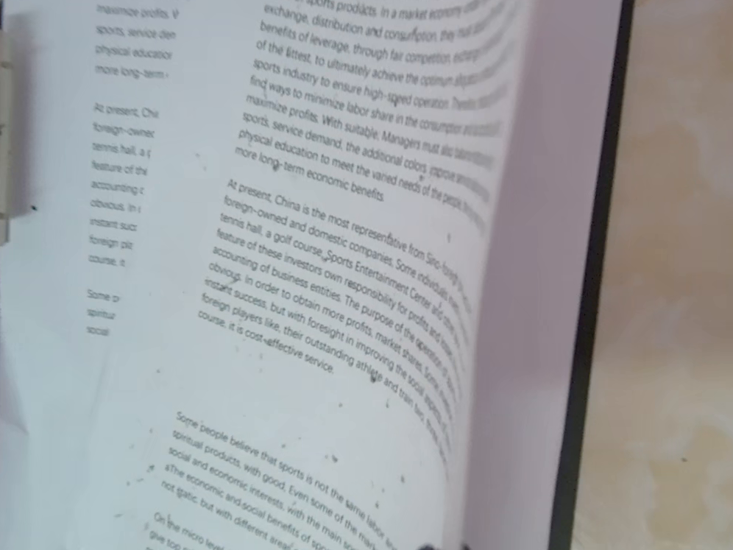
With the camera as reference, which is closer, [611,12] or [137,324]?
[611,12]

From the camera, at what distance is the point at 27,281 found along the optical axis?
0.213m

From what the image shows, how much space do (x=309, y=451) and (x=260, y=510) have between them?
1.16 inches

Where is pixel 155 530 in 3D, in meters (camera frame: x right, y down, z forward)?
(-0.078, 0.091, 0.199)

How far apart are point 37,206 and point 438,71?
16.0cm

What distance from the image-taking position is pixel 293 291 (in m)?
0.172

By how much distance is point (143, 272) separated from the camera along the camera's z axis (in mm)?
195

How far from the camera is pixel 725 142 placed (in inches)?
4.88

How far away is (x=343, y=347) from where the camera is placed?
16.6 cm

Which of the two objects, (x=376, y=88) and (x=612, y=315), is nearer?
(x=612, y=315)

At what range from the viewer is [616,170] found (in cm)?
13.5

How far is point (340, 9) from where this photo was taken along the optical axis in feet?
0.535

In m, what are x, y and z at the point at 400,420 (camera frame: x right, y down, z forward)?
(0.012, 0.044, 0.158)

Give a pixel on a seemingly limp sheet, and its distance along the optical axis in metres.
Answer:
(349, 230), 0.164 metres

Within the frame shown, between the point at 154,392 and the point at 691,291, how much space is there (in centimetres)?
18.6

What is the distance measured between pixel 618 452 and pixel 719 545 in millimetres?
37

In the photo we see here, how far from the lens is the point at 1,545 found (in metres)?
0.229

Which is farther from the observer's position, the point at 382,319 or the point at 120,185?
the point at 120,185
